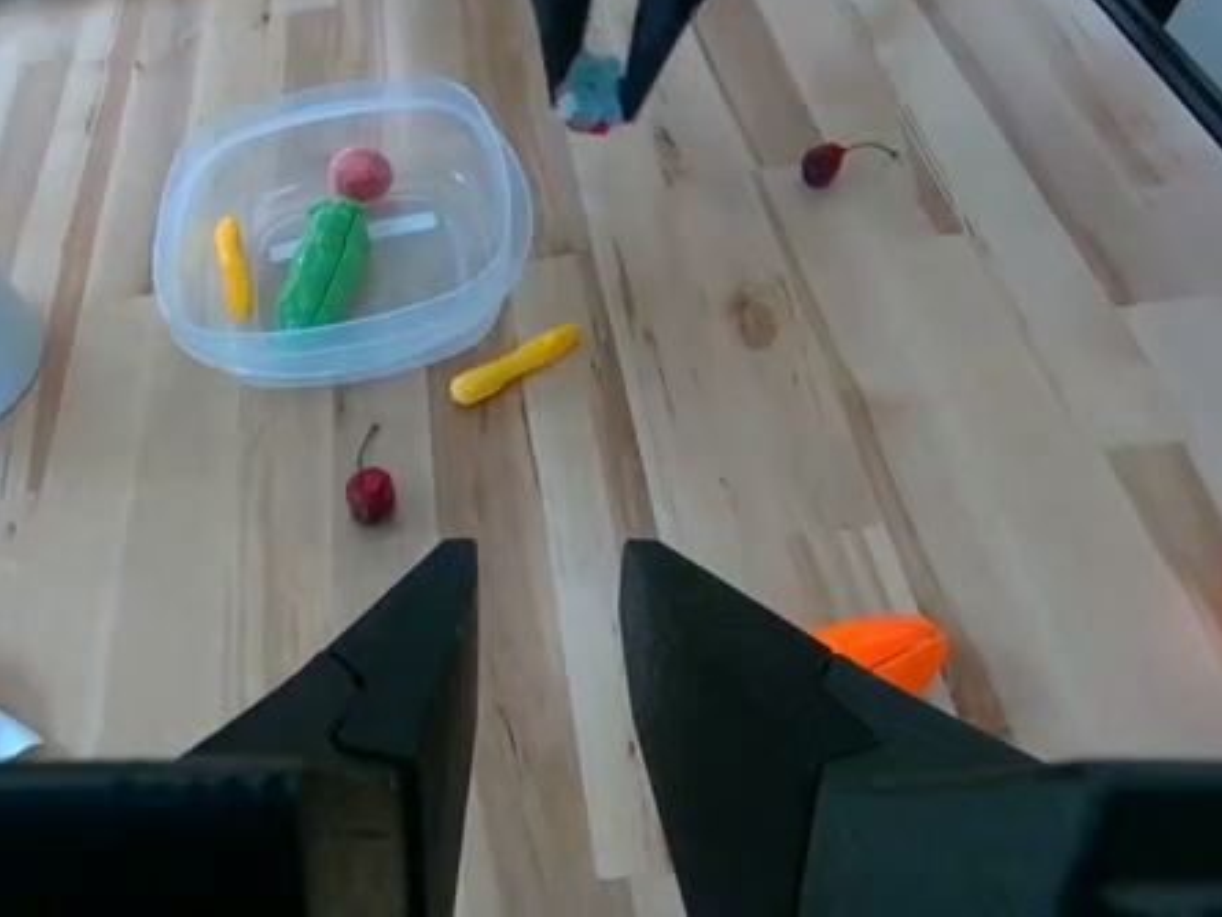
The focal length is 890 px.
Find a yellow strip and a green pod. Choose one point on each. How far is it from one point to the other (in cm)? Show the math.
Yellow strip: pixel (512, 363), depth ≈ 40.0 cm
Green pod: pixel (319, 256), depth ≈ 43.4 cm
Offset in the image plane ≈ 10.8 cm
Depth offset = 43.4 - 40.0 = 3.4 cm
Straight-line distance = √(offset in the image plane² + depth offset²) = √(10.8² + 3.4²) = 11.3 cm
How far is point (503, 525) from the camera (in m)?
0.367
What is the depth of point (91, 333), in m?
0.452
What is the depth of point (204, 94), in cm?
55.7
